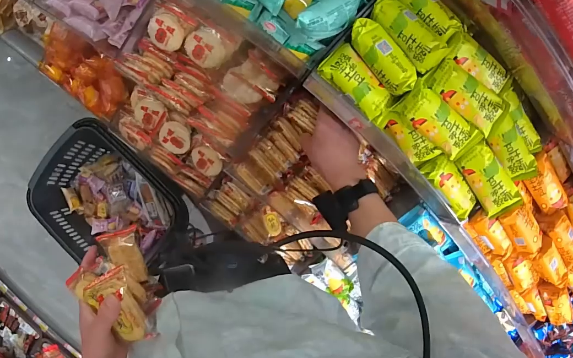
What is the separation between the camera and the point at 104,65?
0.71 m

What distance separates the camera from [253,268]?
49.0cm

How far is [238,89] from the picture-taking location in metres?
0.58

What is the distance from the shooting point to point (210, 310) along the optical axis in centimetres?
35.8

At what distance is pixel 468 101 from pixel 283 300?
343 mm

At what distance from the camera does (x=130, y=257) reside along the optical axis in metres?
0.38

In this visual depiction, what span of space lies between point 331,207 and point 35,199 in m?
0.96

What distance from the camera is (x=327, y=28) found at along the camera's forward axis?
0.36 meters

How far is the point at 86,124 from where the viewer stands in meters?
0.92

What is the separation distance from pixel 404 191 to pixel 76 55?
2.773 ft

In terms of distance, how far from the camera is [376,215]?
45.8 cm

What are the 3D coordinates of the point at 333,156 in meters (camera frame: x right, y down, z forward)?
(0.070, -0.035, 0.507)

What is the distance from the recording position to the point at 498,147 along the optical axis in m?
0.40

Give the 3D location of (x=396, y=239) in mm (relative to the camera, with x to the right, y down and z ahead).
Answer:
(142, 72, 413)

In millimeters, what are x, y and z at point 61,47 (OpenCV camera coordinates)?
(-534, -360, 666)

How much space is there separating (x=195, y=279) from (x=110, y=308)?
0.17 m
